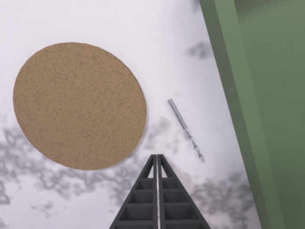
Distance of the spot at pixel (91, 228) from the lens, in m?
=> Approx. 0.17m.
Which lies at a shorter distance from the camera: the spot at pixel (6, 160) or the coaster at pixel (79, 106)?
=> The coaster at pixel (79, 106).
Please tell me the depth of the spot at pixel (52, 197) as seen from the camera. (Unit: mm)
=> Approx. 160mm.
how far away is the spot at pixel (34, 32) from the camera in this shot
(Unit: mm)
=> Approx. 120mm.
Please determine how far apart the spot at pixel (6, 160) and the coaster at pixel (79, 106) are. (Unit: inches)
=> Approx. 3in.
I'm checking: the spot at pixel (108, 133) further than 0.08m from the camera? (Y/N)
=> Y.
